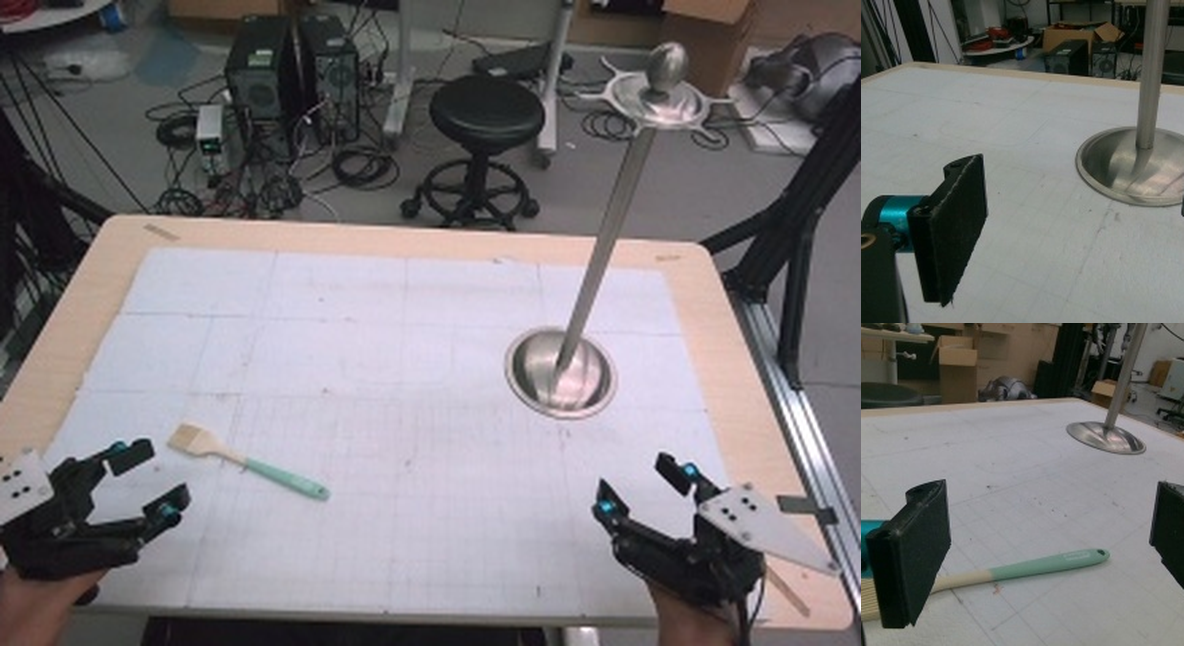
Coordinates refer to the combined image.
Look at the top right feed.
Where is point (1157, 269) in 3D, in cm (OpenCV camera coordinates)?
(9.9, 7.9, 20.4)

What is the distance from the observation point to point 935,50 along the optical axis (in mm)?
1614

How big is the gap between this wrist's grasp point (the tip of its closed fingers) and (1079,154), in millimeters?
225

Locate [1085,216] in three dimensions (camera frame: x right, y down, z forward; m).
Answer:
(0.056, 0.049, 0.258)

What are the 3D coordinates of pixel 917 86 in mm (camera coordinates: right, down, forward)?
(-208, -149, 608)

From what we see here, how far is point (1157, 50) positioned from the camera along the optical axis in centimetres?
24.2

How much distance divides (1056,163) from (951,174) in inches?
9.93

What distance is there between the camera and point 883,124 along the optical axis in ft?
1.55

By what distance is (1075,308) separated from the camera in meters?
0.19

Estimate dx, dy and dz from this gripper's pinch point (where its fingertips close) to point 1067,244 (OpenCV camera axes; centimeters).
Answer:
(1.6, 6.1, 12.4)

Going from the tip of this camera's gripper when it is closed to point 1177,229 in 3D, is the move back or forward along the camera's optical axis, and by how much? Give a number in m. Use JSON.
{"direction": "forward", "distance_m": 0.119}

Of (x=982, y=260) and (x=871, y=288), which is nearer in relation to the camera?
(x=871, y=288)

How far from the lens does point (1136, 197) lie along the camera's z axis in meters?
0.26

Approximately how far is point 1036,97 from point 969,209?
42.5 cm

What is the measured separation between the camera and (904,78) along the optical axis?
663 millimetres

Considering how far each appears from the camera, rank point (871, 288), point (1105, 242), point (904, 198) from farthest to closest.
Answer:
point (1105, 242)
point (904, 198)
point (871, 288)

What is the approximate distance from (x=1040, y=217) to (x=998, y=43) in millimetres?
3153

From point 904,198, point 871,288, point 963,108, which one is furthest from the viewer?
point 963,108

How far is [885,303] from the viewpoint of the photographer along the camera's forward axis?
0.05 m

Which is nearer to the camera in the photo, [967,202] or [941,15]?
[967,202]

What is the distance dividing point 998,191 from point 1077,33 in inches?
104.20

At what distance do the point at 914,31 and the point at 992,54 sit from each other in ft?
5.95

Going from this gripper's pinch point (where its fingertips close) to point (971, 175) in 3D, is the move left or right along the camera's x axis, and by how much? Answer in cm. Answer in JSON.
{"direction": "left", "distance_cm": 3.6}

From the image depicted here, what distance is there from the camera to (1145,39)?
24.6 centimetres

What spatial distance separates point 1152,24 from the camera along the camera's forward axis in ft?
0.77

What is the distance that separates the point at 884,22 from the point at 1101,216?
1517 mm

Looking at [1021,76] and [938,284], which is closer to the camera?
[938,284]
